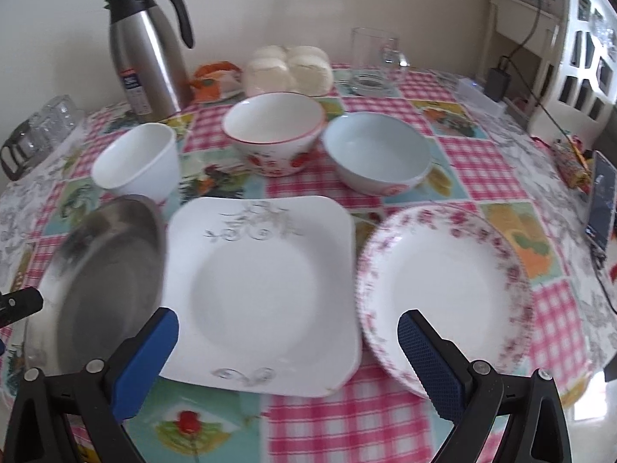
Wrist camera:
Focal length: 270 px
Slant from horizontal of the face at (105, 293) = 11°
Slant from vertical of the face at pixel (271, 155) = 14°
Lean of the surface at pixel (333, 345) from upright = 57°
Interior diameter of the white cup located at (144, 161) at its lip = 11 centimeters
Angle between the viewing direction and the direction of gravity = 34°
